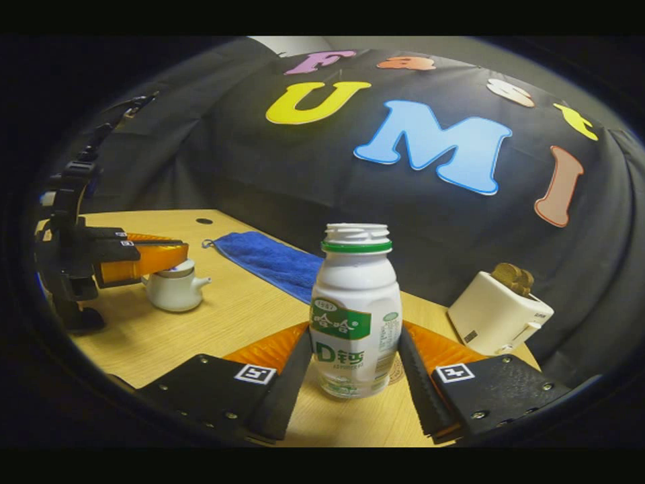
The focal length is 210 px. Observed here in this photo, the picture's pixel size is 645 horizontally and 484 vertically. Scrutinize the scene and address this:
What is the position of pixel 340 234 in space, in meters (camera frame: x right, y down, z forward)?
(0.010, -0.005, 0.106)

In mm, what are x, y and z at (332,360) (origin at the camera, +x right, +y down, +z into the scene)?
(5, 85, 108)

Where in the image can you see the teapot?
[173,292]

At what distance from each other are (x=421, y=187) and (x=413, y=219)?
89 mm

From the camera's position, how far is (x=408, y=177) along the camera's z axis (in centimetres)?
41.7

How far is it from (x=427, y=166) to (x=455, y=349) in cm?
44.7

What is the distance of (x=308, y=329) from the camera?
5.13 inches

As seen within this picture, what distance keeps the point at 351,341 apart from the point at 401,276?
1.391ft

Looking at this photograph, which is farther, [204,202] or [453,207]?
[204,202]

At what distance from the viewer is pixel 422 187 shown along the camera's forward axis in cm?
41.0

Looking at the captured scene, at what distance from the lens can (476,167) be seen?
13.19 inches

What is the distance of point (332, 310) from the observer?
10.2cm

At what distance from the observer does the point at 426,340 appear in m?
0.096

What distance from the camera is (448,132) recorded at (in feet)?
1.109

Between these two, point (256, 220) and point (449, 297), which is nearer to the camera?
point (449, 297)

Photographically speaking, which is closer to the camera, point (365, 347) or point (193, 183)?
point (365, 347)

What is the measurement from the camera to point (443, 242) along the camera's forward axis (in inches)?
16.53

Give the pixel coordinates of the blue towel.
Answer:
[263, 259]

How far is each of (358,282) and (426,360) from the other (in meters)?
0.061

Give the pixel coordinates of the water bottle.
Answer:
[356,316]
